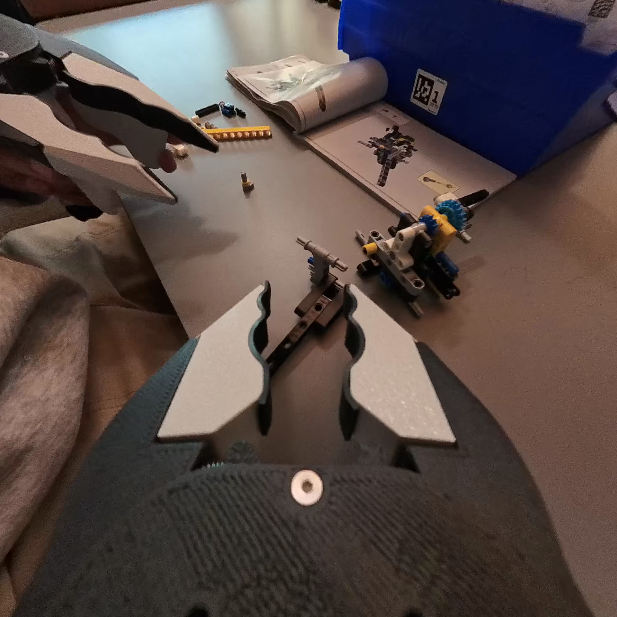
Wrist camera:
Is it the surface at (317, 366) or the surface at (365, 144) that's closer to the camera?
surface at (317, 366)
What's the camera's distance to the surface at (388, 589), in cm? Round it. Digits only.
4
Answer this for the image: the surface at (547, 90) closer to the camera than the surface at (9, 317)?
no
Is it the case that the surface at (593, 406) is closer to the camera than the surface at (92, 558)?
no
